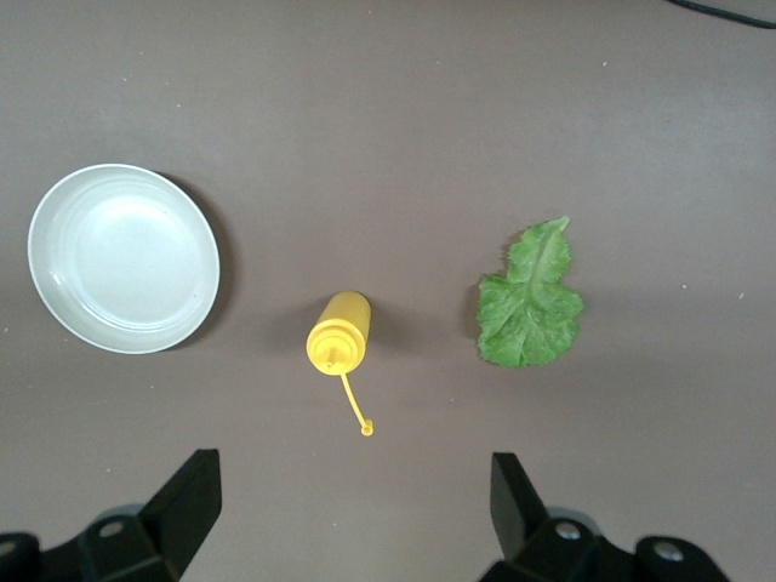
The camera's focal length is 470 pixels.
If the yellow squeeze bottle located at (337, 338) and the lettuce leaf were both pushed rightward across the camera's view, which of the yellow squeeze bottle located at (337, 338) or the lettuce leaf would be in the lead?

the lettuce leaf

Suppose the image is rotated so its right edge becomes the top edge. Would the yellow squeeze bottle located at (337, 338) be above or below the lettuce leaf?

below

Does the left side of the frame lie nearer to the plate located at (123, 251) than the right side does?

yes

